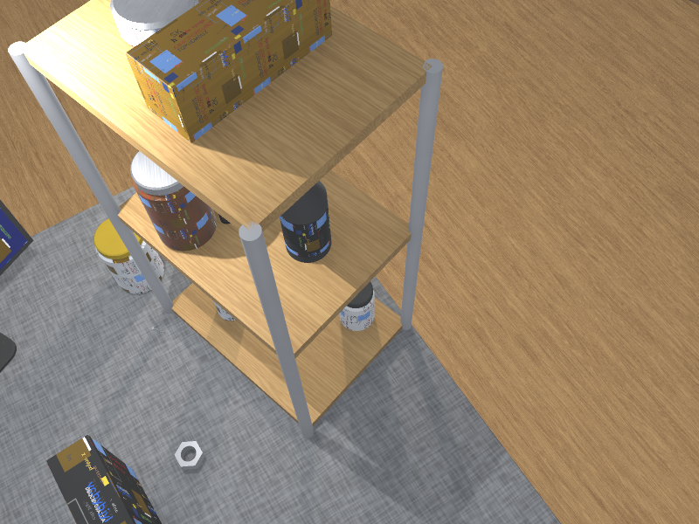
camera-to-jar located at 171,206 distance: 82.9 cm
pixel 314,375 observed depth: 114.6 cm
direct distance the jar located at 171,206–the nut located at 183,450: 45.3 cm
relative depth the bottle located at 307,226 wrt the box located at 224,57: 23.9 cm
lens-to-nut located at 183,450 distance: 109.3 cm
